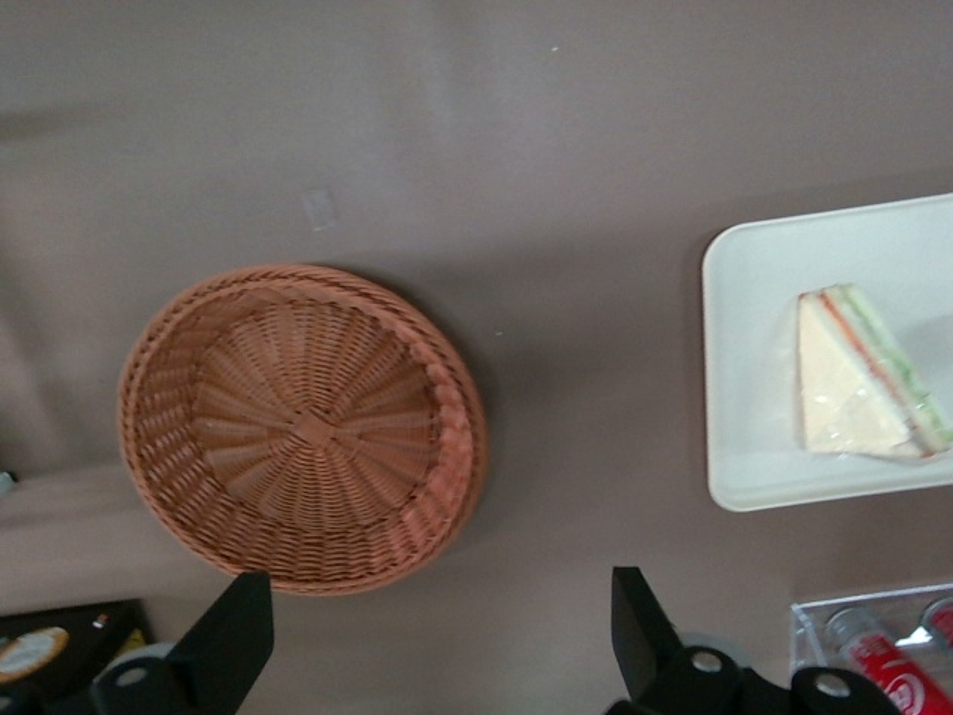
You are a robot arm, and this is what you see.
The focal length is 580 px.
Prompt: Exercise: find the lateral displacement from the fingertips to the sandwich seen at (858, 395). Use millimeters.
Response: right 311 mm

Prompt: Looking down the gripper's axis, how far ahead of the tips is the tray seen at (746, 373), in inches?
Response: 13.3 in

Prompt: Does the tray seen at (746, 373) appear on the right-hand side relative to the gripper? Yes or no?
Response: yes

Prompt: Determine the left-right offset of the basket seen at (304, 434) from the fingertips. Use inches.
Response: left 5.6 in

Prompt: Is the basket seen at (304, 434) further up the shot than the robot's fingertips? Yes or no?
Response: yes

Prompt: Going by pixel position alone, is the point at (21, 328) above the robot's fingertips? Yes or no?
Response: yes

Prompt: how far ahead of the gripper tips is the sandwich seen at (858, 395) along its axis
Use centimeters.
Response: 28.7 cm

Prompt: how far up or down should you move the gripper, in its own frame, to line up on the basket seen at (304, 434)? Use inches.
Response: down 2.6 in

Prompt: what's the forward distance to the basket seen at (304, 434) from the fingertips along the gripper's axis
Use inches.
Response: 13.4 in

